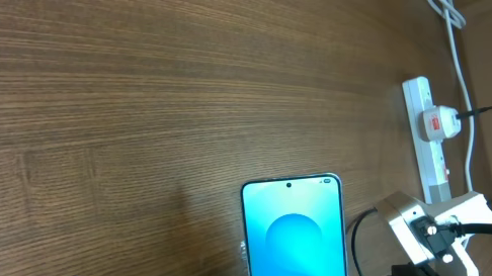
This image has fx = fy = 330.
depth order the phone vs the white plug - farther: The white plug.
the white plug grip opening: 50 millimeters.
